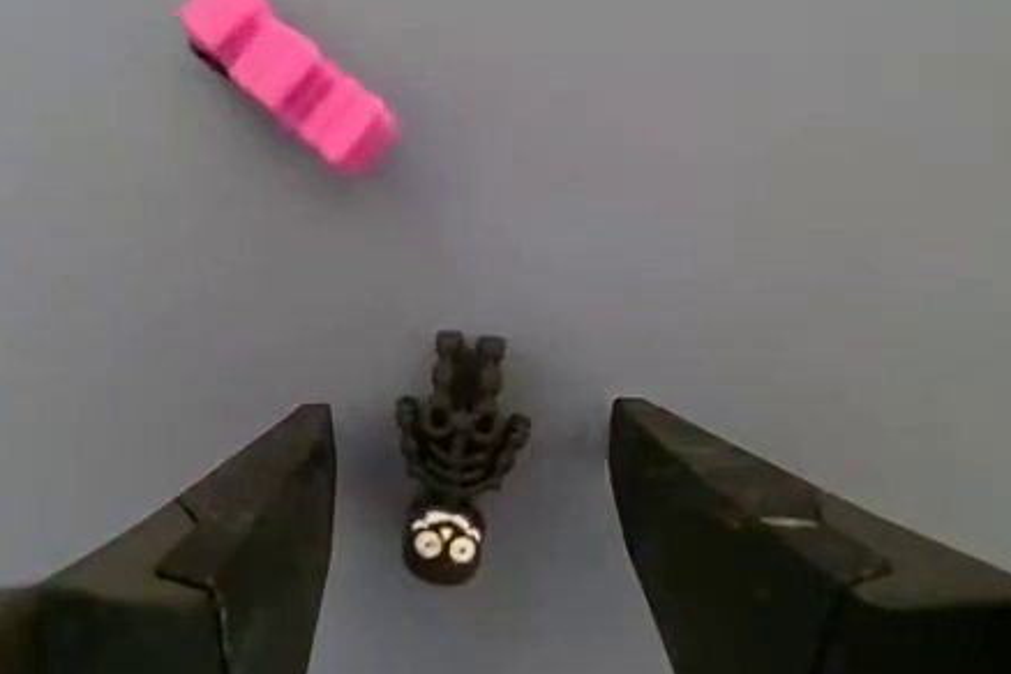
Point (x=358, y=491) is 0 mm above the tabletop.
